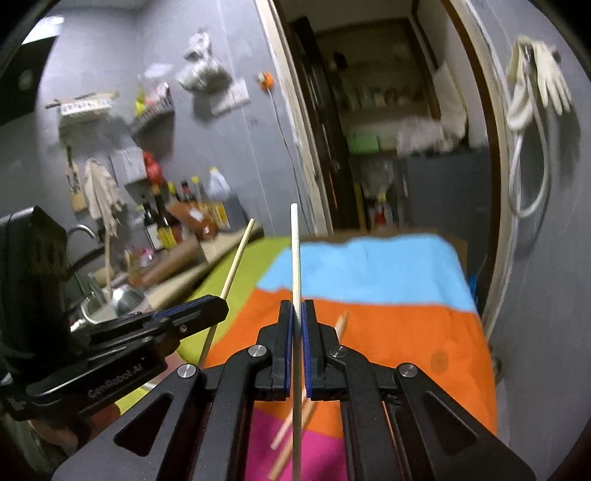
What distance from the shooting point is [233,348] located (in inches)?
11.21

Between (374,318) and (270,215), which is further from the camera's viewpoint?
(270,215)

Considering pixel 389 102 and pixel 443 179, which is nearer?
pixel 443 179

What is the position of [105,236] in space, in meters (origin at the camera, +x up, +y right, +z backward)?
(0.041, -0.764, -0.687)

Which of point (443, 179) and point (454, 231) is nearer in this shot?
point (443, 179)

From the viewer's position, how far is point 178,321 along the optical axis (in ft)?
0.397

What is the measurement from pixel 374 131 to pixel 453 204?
1.108 metres

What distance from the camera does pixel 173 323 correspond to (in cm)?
11.7

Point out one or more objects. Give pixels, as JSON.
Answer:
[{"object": "sink", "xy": [111, 300]}]

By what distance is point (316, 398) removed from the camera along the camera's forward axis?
2.57 inches

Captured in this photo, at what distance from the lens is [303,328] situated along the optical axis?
10.0 cm

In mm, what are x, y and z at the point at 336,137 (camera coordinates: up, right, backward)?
(713, 280, -1341)

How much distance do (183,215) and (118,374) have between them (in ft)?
2.566

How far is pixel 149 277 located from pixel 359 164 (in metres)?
1.753

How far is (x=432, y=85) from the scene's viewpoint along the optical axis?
1.181m

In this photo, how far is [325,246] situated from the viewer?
18.68 inches

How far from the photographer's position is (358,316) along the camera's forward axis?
0.941ft

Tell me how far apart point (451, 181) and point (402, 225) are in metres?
0.564
